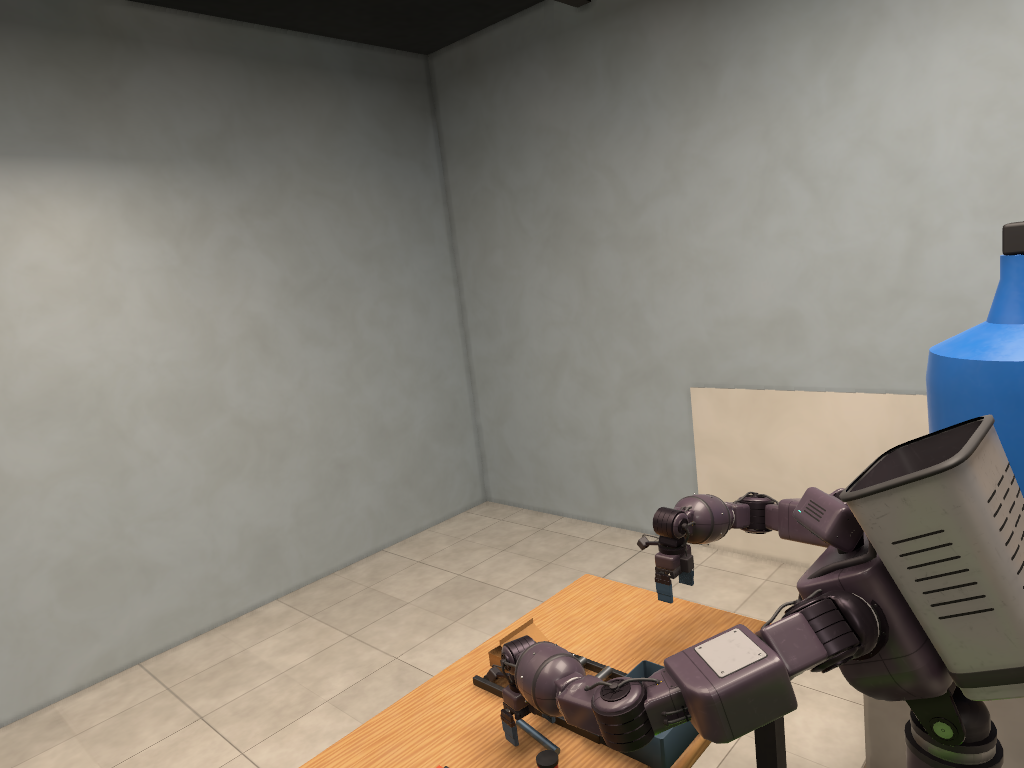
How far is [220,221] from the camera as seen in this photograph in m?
3.878

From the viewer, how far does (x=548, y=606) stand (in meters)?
2.114

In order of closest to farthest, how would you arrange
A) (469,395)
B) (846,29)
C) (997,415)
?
(997,415) → (846,29) → (469,395)

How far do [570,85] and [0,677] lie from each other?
14.221ft

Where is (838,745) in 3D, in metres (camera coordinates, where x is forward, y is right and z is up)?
(2.450, 1.173, -1.299)

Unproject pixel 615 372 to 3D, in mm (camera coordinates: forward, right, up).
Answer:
(4392, 667, 74)

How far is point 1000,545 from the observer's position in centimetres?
110.3

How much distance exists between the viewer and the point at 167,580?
12.205 ft

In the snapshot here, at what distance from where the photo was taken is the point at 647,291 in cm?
411.1

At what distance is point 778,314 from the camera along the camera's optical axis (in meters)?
3.606

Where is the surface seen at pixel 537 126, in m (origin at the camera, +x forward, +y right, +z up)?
(4.410, 0.165, 1.665)

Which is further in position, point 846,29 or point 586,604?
point 846,29

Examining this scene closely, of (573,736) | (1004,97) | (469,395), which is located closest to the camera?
(573,736)

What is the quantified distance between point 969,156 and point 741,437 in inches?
67.94

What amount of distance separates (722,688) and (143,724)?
300.4cm

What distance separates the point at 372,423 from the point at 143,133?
7.092 ft

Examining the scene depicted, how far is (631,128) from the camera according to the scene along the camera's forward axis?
12.996 feet

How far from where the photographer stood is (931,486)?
1.116 meters

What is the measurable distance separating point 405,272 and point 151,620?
2.655m

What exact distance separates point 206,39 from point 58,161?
1094mm

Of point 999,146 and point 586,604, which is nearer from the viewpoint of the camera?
point 586,604

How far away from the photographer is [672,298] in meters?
4.008

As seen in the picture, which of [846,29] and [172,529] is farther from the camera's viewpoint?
[172,529]
